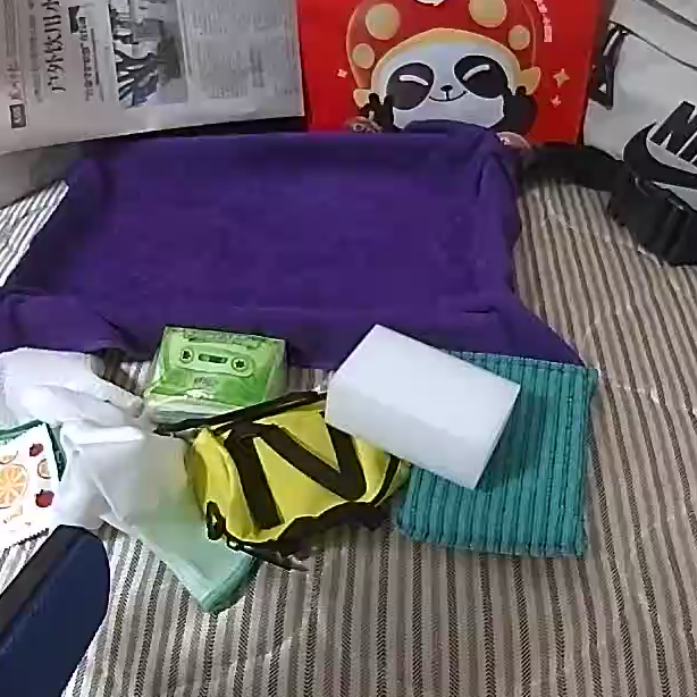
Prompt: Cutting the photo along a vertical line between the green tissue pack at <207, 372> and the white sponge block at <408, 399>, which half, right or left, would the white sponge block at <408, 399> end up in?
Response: right

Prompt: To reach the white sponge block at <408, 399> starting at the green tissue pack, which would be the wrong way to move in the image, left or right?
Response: left

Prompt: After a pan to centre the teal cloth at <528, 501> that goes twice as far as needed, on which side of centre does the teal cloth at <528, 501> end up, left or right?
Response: left

